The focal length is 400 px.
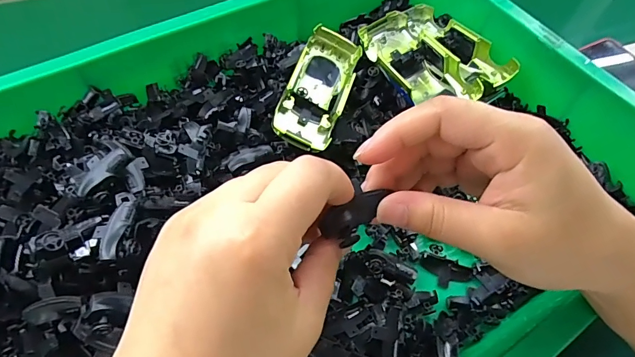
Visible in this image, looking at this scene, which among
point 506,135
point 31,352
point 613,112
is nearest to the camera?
point 506,135

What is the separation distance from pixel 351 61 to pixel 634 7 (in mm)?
758

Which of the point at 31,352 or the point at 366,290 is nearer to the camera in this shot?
the point at 31,352

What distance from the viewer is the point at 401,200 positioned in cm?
18.8

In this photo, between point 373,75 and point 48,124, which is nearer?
point 48,124

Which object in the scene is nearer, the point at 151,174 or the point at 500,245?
the point at 500,245

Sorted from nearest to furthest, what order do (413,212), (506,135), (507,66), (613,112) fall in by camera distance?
(506,135)
(413,212)
(613,112)
(507,66)

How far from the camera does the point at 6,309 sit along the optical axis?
0.855 ft

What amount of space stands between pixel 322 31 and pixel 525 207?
279mm

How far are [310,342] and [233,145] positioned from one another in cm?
22.6

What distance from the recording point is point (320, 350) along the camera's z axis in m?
0.248

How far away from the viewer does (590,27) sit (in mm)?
908

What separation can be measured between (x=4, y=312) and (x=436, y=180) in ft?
0.938

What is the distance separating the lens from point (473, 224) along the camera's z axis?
17.5 centimetres

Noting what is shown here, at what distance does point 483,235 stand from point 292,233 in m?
0.088

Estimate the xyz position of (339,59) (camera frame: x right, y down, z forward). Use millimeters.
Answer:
(22, -119, 399)

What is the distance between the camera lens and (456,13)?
1.438 feet

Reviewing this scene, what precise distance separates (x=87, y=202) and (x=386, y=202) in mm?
196

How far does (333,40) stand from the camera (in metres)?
0.391

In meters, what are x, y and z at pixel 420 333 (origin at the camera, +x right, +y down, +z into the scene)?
(0.074, 0.111, 0.286)

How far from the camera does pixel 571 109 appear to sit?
1.198 feet

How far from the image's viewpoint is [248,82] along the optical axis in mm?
380

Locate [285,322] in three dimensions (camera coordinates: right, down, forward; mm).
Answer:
(-11, 51, 142)
